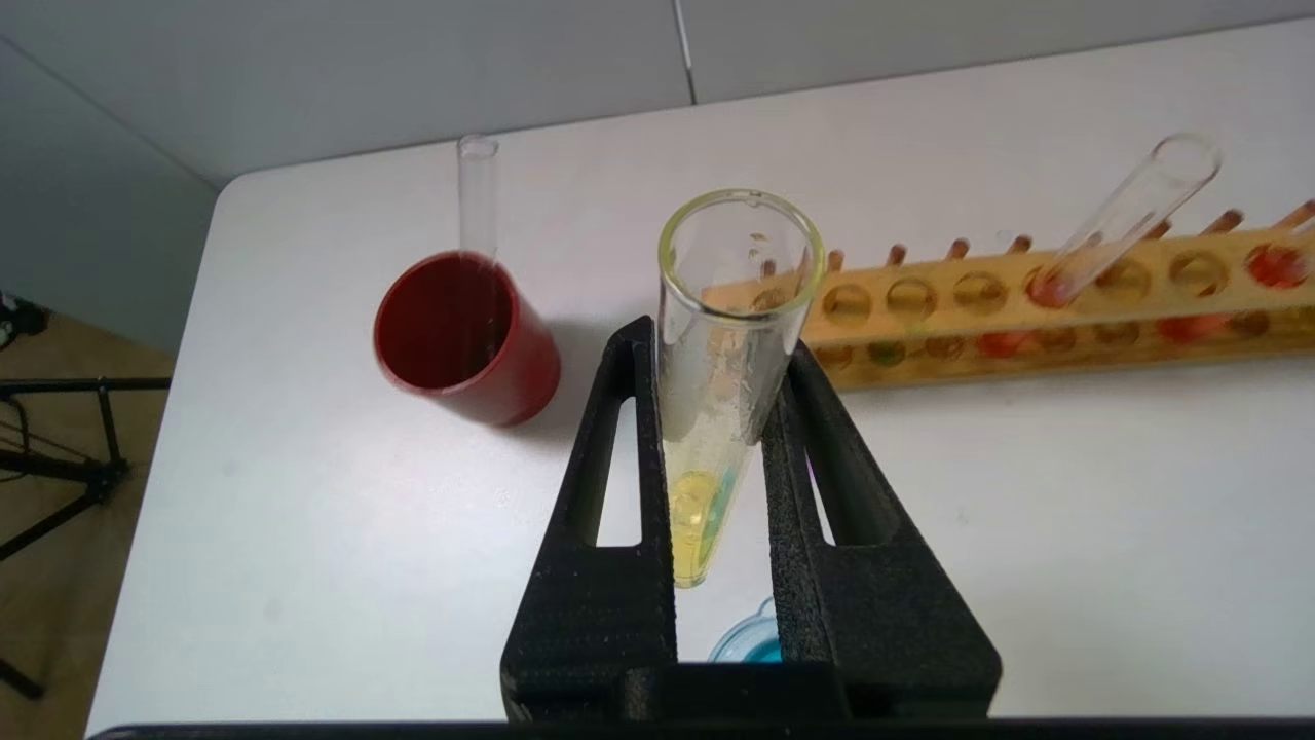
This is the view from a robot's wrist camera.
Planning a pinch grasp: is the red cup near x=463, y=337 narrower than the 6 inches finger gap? Yes
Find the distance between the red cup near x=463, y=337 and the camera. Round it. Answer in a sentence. Relative to the camera, the red cup near x=463, y=337 sits at a depth of 17 inches.
